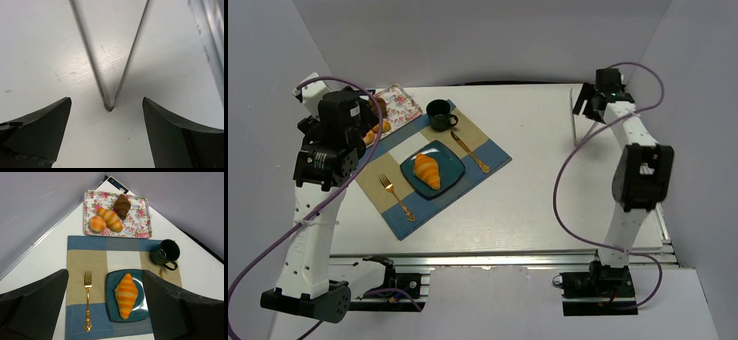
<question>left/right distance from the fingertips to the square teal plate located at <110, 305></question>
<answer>The lateral offset of the square teal plate located at <110, 305> from the gripper fingertips is 0.3 in right.</answer>
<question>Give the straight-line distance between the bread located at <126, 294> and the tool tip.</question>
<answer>The bread located at <126, 294> lies roughly 13.2 in from the fingertips.</answer>
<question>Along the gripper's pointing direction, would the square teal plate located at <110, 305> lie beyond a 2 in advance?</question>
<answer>yes</answer>
